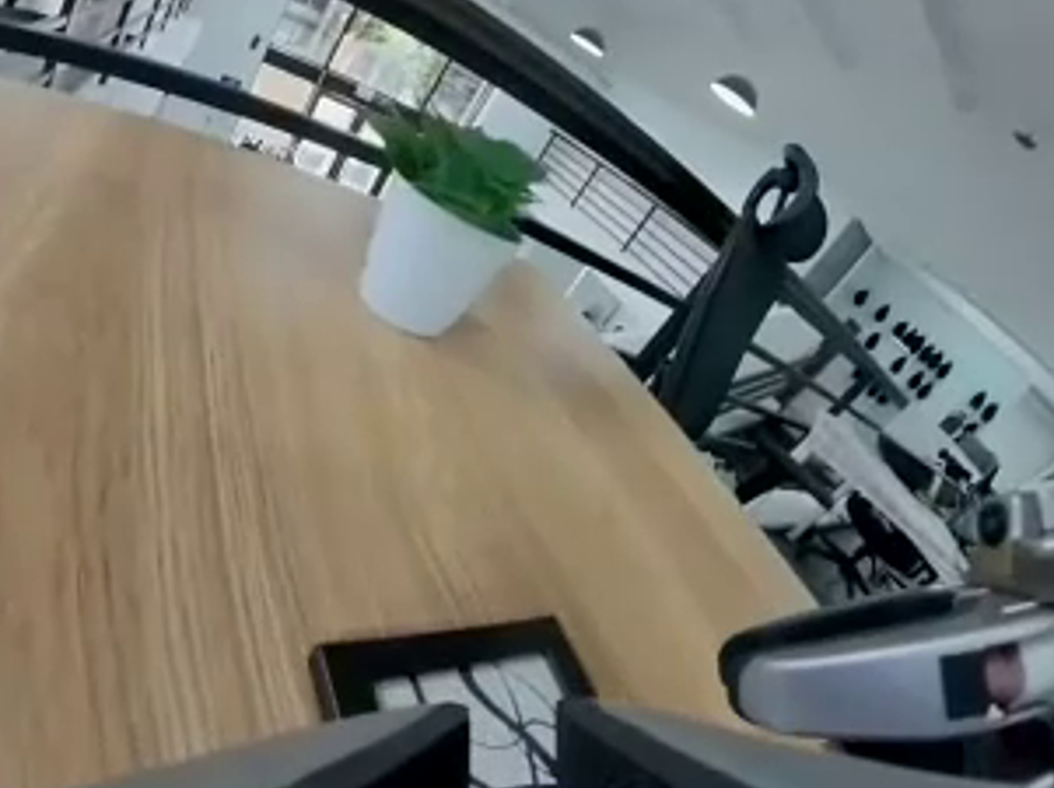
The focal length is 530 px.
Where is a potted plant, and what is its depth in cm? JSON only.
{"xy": [456, 197], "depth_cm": 32.6}
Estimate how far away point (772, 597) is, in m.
0.415
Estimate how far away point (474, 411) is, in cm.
36.1
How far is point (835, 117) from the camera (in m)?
4.763
